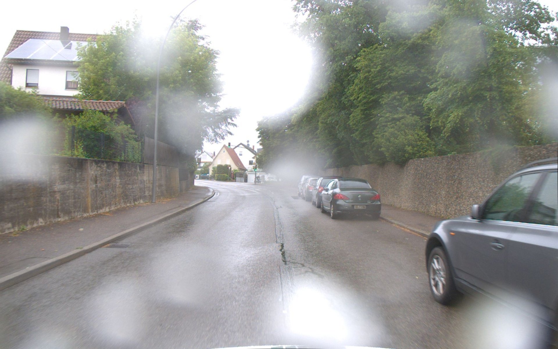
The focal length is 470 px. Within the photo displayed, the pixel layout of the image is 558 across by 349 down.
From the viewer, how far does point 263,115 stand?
6763 cm

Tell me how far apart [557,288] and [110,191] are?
15387mm

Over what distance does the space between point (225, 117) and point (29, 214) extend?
4206cm

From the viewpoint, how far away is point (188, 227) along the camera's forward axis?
45.0 feet

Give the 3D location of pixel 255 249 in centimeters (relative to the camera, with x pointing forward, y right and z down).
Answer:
(977, -59, 154)

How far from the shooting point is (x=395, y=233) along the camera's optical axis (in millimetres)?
12509

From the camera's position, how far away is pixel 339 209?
53.6 feet

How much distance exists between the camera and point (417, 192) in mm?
20201

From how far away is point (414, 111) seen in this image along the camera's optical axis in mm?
22819

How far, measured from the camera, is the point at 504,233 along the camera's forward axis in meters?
4.39

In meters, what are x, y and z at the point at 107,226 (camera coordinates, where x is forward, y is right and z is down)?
(12.62, -4.73, 1.42)

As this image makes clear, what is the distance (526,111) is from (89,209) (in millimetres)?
12884

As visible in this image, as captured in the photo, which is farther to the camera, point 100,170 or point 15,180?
point 100,170

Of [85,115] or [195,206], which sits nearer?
[85,115]

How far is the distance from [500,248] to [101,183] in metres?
14.1

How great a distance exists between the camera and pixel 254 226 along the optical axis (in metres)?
13.7

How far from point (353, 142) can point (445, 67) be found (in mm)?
16653

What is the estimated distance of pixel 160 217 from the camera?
16.1 metres

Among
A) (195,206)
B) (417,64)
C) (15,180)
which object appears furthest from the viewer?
(417,64)

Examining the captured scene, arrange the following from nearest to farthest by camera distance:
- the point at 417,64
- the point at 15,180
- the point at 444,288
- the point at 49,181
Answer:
the point at 444,288 < the point at 15,180 < the point at 49,181 < the point at 417,64

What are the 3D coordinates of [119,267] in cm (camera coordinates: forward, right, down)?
(805, -281, 156)

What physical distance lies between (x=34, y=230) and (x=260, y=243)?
17.8 feet

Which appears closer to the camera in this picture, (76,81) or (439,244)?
(439,244)
